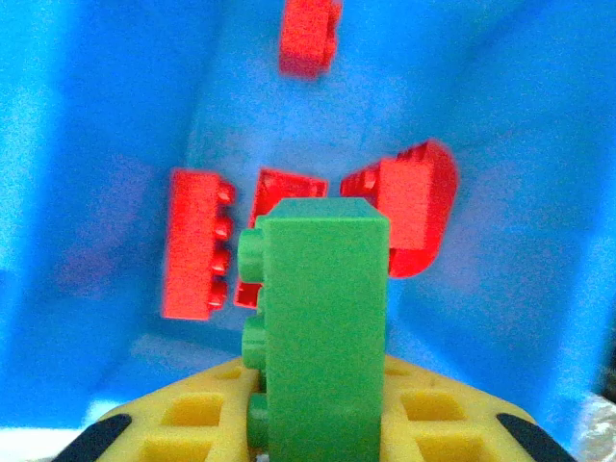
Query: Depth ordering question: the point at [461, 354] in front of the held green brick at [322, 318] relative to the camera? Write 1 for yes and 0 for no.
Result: 0
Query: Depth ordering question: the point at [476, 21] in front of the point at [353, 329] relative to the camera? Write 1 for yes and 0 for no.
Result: 0
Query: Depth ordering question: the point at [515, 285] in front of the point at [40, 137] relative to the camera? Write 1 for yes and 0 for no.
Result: 0
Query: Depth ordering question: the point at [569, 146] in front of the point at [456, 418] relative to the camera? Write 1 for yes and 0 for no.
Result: 0
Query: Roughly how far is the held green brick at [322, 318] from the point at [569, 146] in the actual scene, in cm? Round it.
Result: 10
